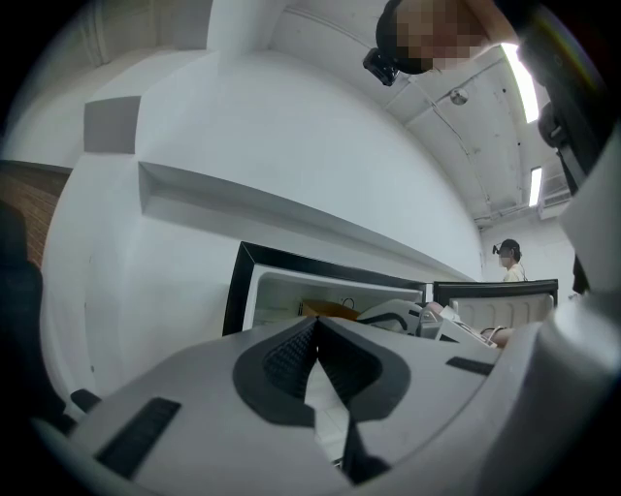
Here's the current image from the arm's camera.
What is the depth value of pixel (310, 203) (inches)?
It's about 21.1 in away.
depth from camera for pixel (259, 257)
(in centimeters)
16.7 cm.
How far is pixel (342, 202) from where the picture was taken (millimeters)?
Around 605 mm.
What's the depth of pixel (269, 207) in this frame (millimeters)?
It's 582 mm away.
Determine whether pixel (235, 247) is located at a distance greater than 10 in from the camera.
Yep.
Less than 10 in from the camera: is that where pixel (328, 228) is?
Nope.
